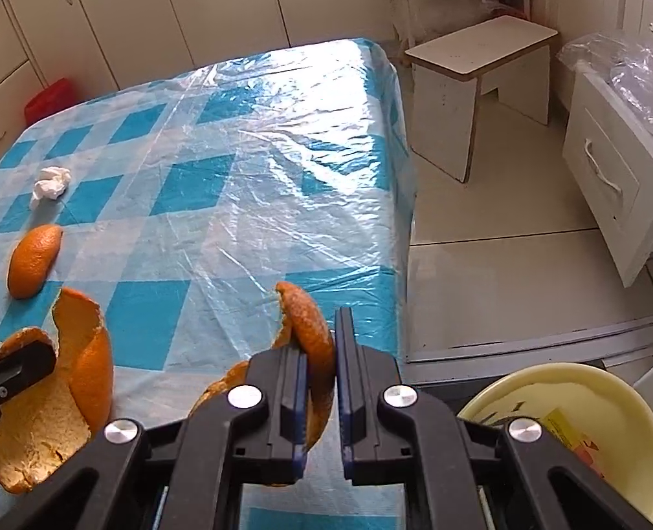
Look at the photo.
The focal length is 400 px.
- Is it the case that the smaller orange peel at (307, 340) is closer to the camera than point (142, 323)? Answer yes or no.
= yes
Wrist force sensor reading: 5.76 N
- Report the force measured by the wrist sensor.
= The wrist sensor measures a force of 5.76 N.
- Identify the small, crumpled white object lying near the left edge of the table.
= A crumpled piece of tissue
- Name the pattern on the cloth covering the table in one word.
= Checkered
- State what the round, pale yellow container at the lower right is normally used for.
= It is normally used for collecting trash.
